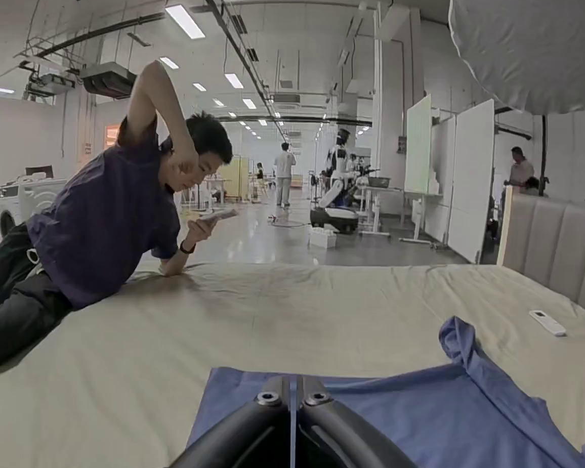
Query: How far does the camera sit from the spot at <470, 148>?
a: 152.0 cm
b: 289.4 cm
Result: b
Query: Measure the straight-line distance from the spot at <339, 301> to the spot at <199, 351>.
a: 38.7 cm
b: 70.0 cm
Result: a
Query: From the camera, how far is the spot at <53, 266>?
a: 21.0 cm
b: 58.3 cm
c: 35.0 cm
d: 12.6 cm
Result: b
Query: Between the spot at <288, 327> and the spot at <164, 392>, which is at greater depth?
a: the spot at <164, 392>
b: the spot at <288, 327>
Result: b
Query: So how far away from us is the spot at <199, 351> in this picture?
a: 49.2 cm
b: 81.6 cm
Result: a
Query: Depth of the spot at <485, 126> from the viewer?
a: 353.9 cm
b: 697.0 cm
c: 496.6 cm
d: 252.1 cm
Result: d
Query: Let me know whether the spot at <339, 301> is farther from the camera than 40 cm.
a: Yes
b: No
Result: a
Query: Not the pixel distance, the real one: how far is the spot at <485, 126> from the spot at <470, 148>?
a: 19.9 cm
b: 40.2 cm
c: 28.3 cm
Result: b
